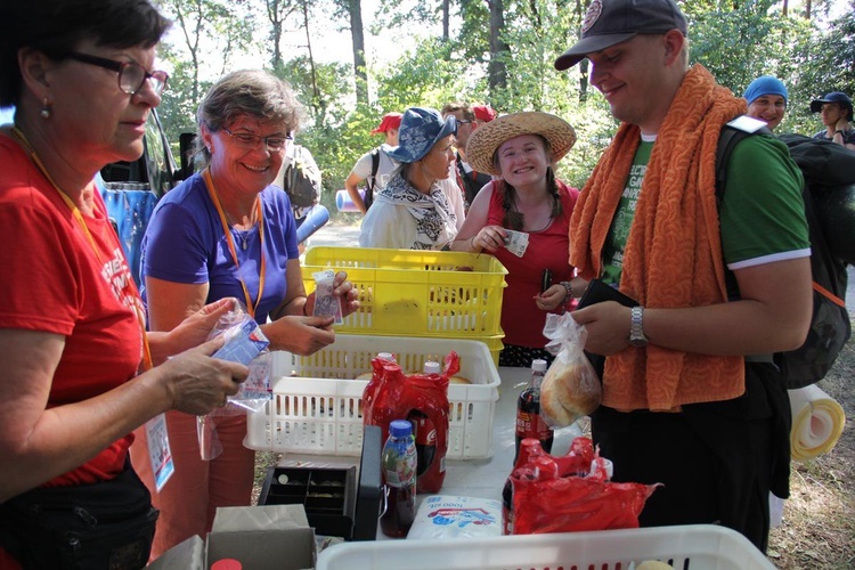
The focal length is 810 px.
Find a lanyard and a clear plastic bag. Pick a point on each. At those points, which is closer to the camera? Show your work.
Lanyard: pixel (91, 243), depth ~ 125.1 cm
Clear plastic bag: pixel (249, 390), depth ~ 156.3 cm
Compare the depths: 125.1 < 156.3
Closer to the camera: lanyard
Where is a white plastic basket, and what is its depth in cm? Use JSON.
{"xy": [338, 396], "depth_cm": 167.5}
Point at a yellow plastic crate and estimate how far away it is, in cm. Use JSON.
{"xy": [416, 292], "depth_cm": 205.0}
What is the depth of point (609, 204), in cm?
167.7
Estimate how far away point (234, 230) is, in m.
1.843
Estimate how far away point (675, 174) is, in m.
1.456
